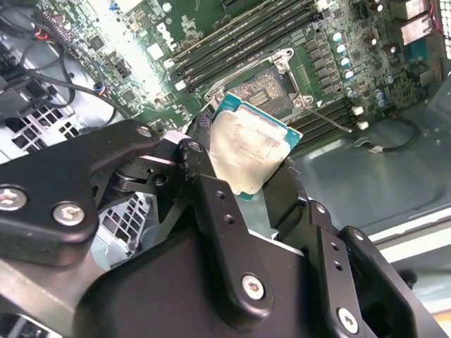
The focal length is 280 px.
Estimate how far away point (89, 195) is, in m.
0.068
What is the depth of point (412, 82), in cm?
29.1
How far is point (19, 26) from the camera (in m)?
0.256
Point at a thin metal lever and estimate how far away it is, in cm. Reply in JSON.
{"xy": [335, 123], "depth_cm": 31.5}
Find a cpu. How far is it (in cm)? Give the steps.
Position in the image: (248, 151)
Edges: (210, 130), (276, 168)
Apparent size = sqrt((276 - 210)**2 + (168 - 130)**2) = 76 px
Real size ~ 4.1 cm
Depth = focal length * real size / apparent size = 280 * 4.1 / 76 = 15.1 cm
